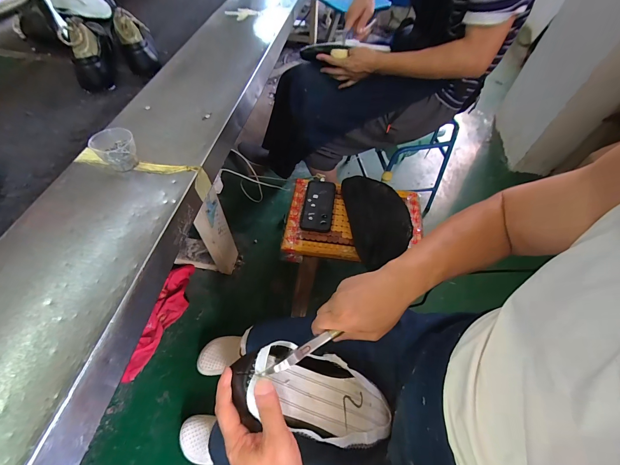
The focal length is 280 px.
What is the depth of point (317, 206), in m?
0.768
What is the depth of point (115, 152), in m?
0.462
